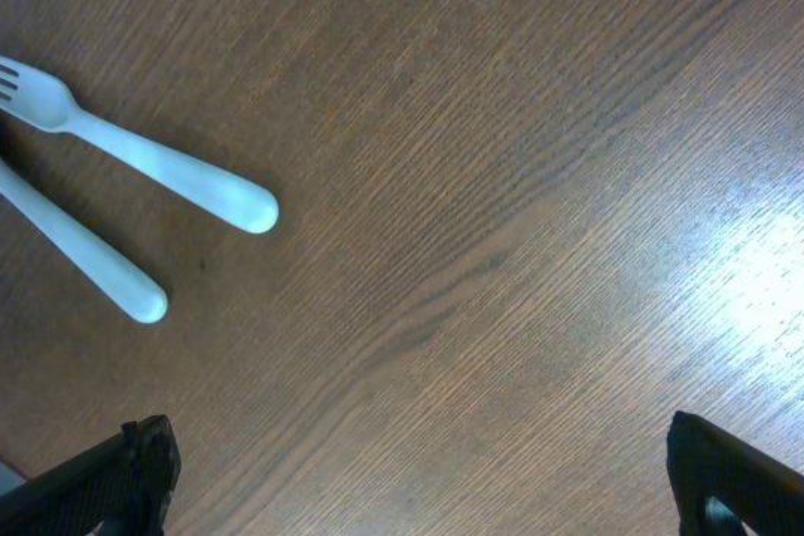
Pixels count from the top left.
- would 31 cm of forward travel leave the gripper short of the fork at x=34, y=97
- No.
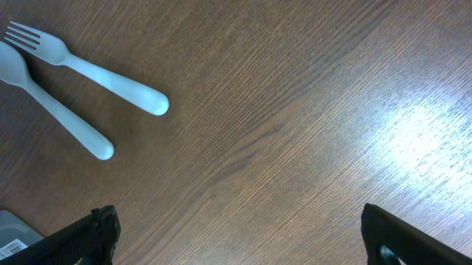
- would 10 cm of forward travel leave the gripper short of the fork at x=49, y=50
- Yes.
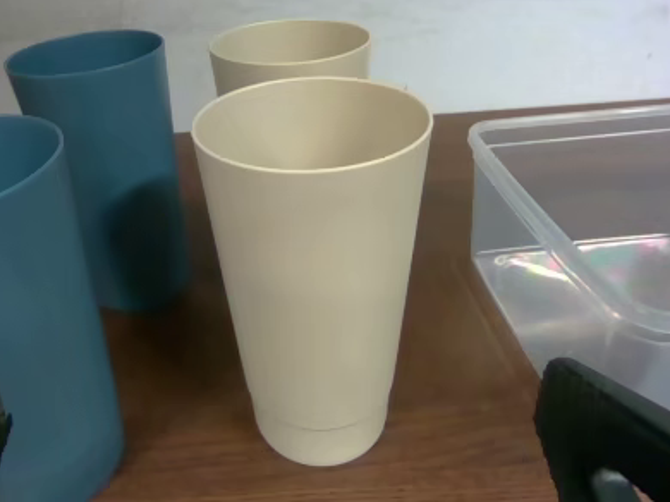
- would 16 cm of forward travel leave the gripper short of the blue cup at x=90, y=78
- Yes.
